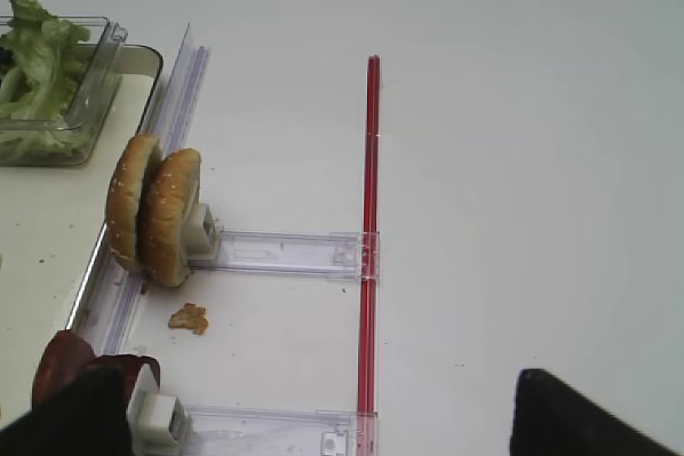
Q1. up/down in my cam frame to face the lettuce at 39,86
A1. up

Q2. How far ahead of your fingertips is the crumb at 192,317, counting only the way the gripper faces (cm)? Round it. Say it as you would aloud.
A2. twenty-three centimetres

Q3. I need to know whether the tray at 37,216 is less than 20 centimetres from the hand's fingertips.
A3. nope

